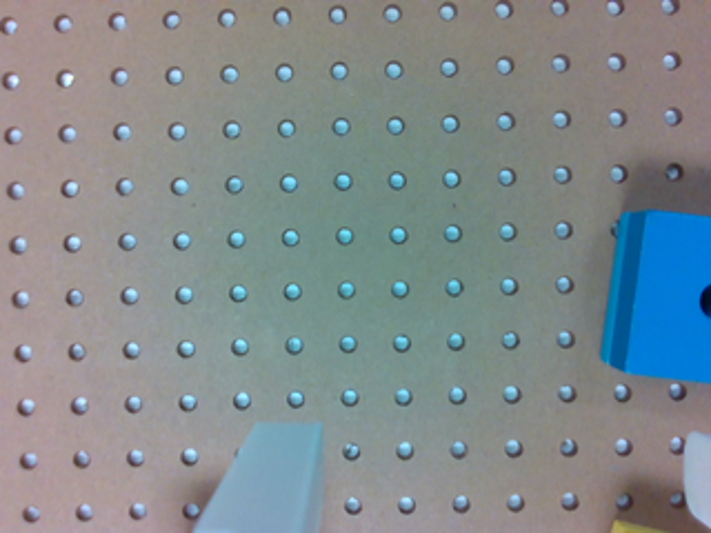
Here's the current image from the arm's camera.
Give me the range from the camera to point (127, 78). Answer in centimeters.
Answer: ~32cm.
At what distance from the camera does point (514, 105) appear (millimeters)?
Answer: ~315mm.
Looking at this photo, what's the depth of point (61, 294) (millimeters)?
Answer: ~320mm.
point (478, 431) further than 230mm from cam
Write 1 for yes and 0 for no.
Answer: 1
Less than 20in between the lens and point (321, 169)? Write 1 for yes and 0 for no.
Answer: 1
